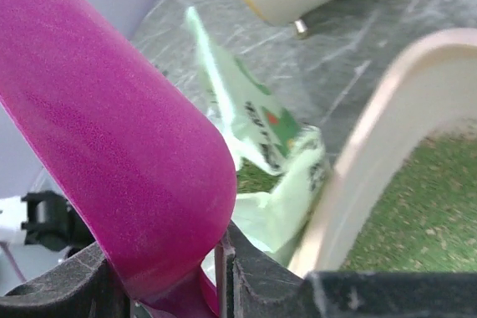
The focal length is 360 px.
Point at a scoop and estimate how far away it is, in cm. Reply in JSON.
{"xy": [128, 146], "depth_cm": 9.0}
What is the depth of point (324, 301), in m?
0.037
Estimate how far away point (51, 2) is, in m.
0.084
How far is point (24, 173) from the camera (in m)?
0.863
